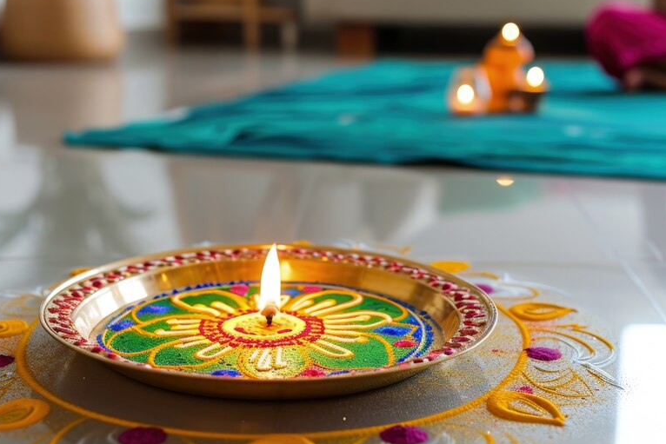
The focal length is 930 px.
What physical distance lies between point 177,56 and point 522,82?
2.09m

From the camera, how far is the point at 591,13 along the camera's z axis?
12.1ft

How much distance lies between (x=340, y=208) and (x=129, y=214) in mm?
282

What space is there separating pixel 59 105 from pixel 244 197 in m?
1.16

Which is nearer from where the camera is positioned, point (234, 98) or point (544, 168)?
point (544, 168)

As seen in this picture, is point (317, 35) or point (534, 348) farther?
point (317, 35)

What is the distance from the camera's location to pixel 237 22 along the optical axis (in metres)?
5.06

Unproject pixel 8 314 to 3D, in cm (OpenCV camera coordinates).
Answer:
(-28, 8, 82)

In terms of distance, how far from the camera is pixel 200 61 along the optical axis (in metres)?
3.73

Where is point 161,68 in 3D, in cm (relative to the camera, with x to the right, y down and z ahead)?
(-63, -56, 342)

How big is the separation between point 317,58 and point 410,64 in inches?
23.9

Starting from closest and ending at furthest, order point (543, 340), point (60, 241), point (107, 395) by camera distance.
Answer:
point (107, 395), point (543, 340), point (60, 241)

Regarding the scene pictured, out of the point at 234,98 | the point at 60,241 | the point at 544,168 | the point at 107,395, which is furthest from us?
the point at 234,98

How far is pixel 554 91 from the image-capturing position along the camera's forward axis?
8.51 ft

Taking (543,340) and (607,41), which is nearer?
(543,340)

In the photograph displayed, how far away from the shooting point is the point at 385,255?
870 millimetres

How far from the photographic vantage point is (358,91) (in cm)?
249

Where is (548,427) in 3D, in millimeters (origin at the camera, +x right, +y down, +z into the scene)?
(139, 133, 602)

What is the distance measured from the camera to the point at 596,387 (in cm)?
67

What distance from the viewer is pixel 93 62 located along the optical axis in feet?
11.9

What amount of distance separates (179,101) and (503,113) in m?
0.84

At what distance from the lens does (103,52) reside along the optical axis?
11.9 ft

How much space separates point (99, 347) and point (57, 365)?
0.22ft
